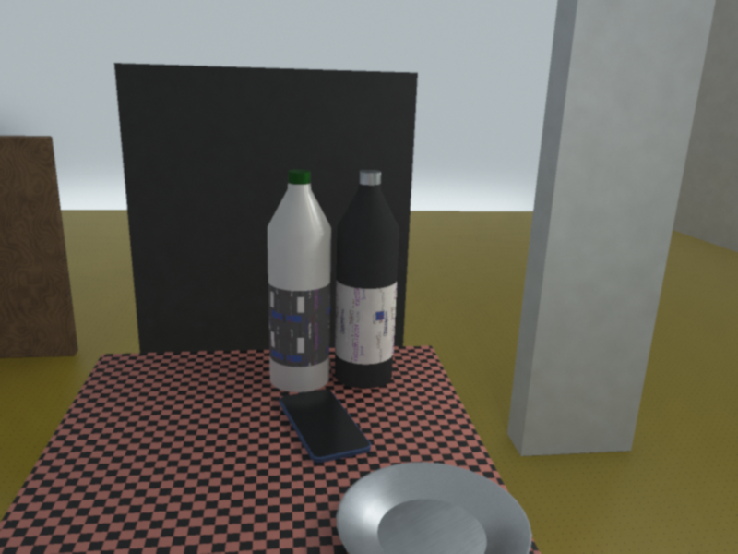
From the phone at column 324, row 426 to the bottle at column 299, row 289 it is 0.6 ft.
From where the picture was taken, the phone at column 324, row 426 is about 2.7 ft away.
The estimated distance from pixel column 352, row 549 to pixel column 564, row 369 is 5.0 ft.
Of the bottle at column 299, row 289 and pixel column 564, row 270, the one sitting further away is pixel column 564, row 270.
In camera coordinates, pixel column 272, row 161 has a depth of 4.1 ft.
Pixel column 193, row 174 and pixel column 272, row 161 are 0.5 ft apart.
Pixel column 193, row 174 appears at a camera distance of 4.1 ft.
